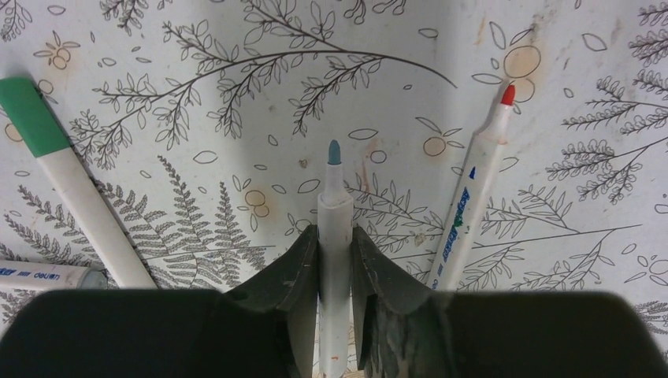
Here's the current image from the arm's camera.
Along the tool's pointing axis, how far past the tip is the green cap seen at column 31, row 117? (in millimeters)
Approx. 27 millimeters
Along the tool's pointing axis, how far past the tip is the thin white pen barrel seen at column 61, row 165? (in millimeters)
Approx. 17 millimeters
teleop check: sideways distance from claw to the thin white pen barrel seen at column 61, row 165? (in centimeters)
11.4 centimeters to the left
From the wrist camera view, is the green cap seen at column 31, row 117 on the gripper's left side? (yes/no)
Yes
